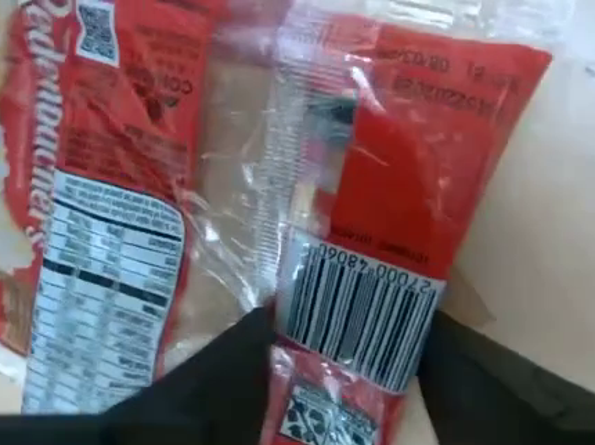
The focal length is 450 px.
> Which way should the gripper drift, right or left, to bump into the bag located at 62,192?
Left.
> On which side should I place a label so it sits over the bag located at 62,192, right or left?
Left.
